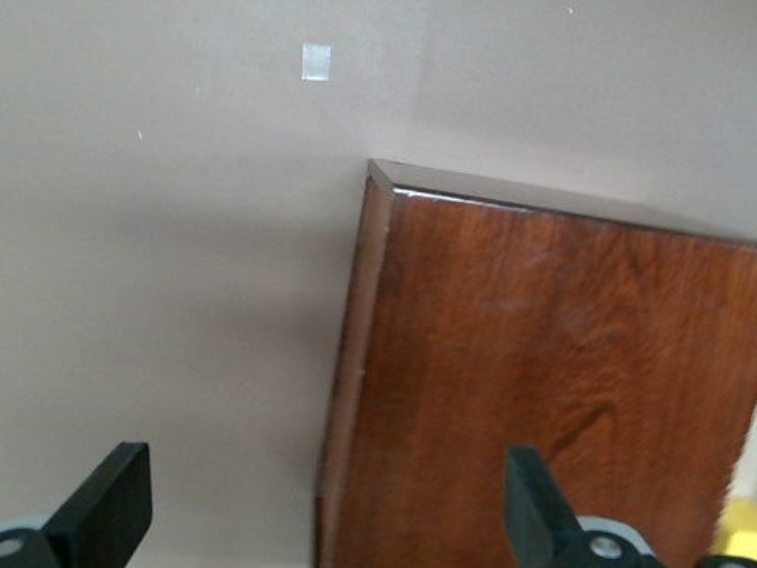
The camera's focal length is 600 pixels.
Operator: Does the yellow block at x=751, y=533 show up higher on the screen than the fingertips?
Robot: No.
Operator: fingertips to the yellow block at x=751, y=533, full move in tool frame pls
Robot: Right: 0.303 m / down: 0.189 m / forward: 0.272 m.
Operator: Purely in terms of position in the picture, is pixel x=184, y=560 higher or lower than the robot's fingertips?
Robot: Lower.
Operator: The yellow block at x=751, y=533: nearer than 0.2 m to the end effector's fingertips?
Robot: No.
